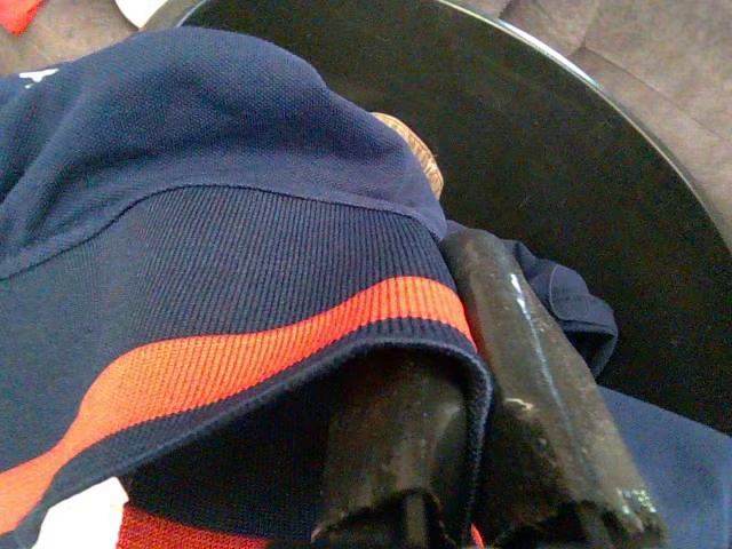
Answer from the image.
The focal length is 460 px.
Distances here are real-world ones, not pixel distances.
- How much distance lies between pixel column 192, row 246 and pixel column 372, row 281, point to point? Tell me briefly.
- 0.034 m
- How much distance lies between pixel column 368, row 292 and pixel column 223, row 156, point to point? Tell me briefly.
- 0.051 m
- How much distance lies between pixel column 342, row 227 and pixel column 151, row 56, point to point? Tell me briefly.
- 0.054 m
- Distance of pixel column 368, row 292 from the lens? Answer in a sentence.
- It's roughly 0.069 m from the lens.
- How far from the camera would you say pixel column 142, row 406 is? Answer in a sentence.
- That's 0.062 m.
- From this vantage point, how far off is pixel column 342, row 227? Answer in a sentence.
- I'd say 0.088 m.
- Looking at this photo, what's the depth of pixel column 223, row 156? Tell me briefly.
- Estimated at 0.099 m.
